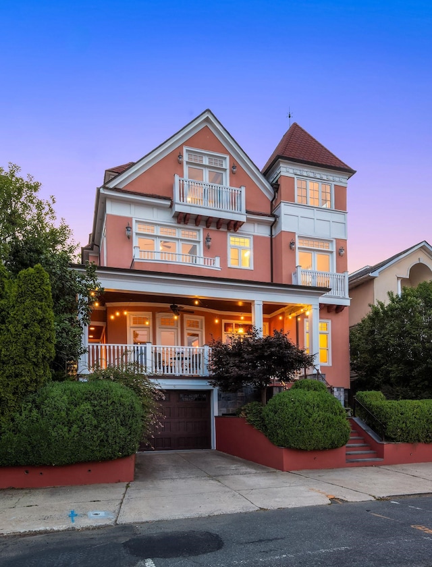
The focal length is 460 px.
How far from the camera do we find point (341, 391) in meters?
19.3

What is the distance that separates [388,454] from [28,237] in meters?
11.6

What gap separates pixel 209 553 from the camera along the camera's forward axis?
5555mm

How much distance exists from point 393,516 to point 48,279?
8.51 metres

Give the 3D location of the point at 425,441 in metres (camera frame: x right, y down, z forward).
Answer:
(6.07, 4.58, 13.18)

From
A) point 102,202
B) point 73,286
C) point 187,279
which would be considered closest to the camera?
point 73,286

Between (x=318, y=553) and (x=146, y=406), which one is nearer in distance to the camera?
(x=318, y=553)

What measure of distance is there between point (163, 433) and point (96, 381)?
17.2 feet

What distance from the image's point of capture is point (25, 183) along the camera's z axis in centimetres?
2319

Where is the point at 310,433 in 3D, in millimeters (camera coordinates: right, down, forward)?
(2379, 3750, 11422)

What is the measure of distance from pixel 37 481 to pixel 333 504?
19.5 ft

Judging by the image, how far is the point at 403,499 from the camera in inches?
343

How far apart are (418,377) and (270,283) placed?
662cm

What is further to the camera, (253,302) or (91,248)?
(91,248)

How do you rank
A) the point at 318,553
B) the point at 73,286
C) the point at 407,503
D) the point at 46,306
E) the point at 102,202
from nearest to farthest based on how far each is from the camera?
1. the point at 318,553
2. the point at 407,503
3. the point at 46,306
4. the point at 73,286
5. the point at 102,202

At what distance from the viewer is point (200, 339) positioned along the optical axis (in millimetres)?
18875

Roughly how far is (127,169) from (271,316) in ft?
28.9

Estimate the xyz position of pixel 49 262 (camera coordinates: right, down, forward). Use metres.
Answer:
(-4.41, -0.55, 12.08)

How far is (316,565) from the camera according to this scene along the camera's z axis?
5055 millimetres

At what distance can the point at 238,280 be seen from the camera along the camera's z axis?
15930mm

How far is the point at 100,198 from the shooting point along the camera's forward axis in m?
18.1

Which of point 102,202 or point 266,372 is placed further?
point 102,202

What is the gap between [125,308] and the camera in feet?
58.4
